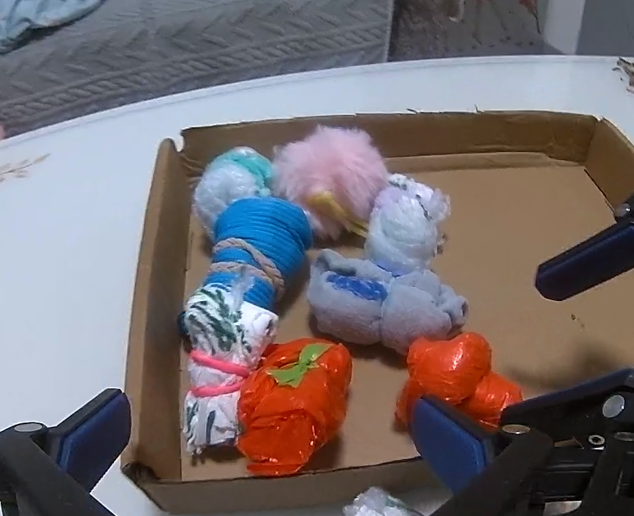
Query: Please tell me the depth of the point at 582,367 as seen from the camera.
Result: 9.7 in
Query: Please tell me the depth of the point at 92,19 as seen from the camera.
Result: 37.6 in
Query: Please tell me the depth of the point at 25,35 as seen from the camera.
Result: 35.3 in
